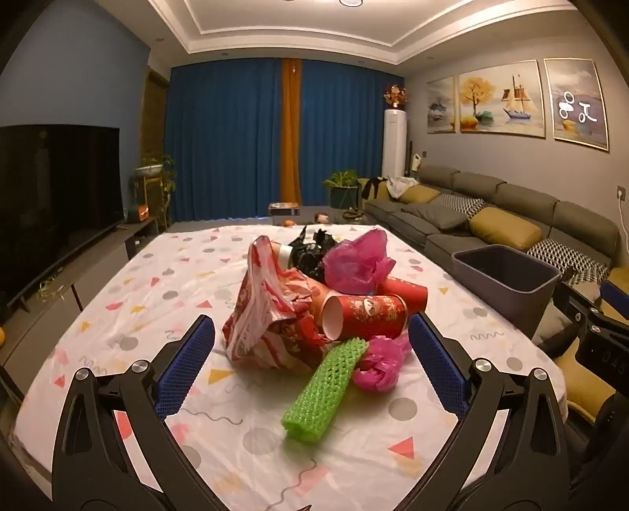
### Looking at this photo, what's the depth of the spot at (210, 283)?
Somewhere near 0.43 m.

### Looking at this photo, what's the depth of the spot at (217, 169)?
Somewhere near 3.00 m.

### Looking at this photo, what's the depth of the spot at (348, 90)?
Somewhere near 2.95 m.

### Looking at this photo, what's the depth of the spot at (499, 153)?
Somewhere near 1.68 m.

